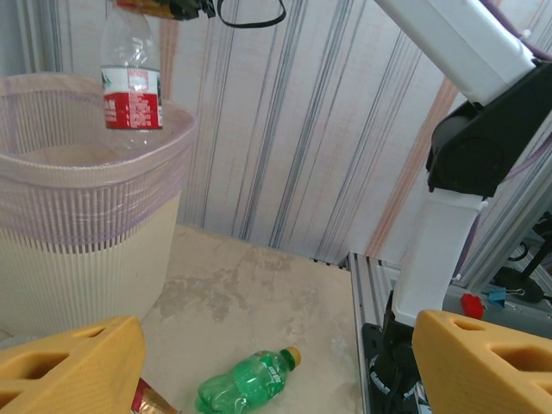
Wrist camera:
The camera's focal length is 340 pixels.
Operator: For the red-labelled bottle located at 131,86 and pixel 62,194, how much farther from the camera is the first? Spell it out.
Robot: seven centimetres
Operator: Where along the depth axis is pixel 85,114, counting from the camera? Spell it out.
Robot: fifty centimetres
Operator: how far away is pixel 429,32 from the camera in this shot
Spell it out.
Robot: twenty-nine centimetres
Operator: At what distance from the camera does pixel 35,264 appear? Spell it out.
Robot: thirty-four centimetres
Operator: Is pixel 297,22 further back in the scene than pixel 136,101? Reply YES or NO.
Robot: YES
Operator: Depth of pixel 162,167 from the viewer? Spell it out.
Robot: thirty-six centimetres
Operator: Give me the direct distance from pixel 297,22 to pixel 136,101. Spell it out.
Robot: thirty-six centimetres
